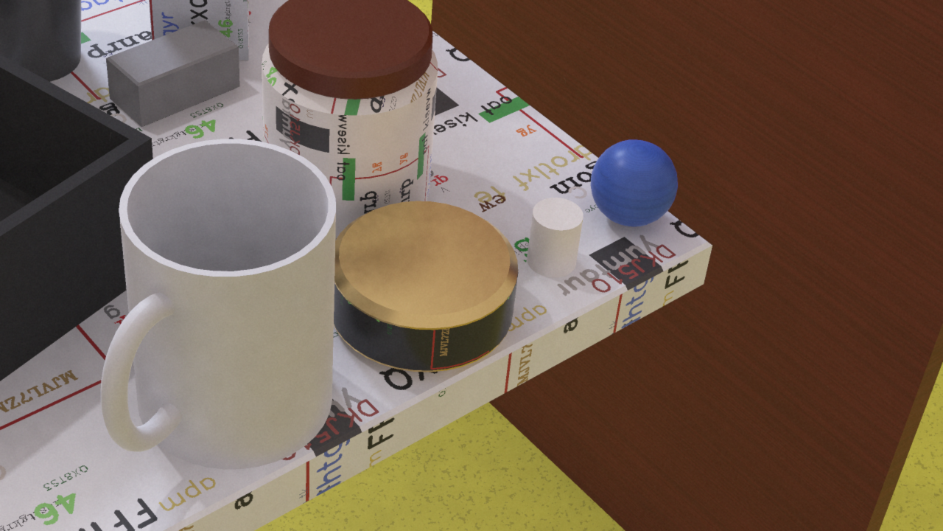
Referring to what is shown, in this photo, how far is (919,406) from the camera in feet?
3.629

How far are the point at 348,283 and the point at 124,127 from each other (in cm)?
12.1

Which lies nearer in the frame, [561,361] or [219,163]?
[219,163]

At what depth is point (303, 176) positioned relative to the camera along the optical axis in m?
0.656

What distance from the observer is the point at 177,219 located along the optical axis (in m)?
0.673

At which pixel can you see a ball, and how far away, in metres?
(633, 183), 0.776 metres

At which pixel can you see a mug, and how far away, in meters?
[225,331], 0.618 meters

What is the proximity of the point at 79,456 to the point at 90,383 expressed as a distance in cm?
4.2

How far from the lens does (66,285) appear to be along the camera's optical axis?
70.7 centimetres

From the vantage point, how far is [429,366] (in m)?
0.712

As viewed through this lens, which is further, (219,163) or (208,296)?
(219,163)

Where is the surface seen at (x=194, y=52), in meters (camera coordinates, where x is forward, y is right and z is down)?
(0.842, -0.144, -0.111)

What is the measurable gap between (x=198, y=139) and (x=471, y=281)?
0.197 meters

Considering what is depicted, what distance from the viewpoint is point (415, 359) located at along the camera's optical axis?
0.709m

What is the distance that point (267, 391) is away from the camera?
0.645m

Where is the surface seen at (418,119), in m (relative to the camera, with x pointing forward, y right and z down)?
(0.749, -0.024, -0.068)

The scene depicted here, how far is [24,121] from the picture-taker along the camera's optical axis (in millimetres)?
753

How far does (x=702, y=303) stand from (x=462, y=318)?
56.2 cm

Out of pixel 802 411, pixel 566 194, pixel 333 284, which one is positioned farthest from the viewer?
pixel 802 411
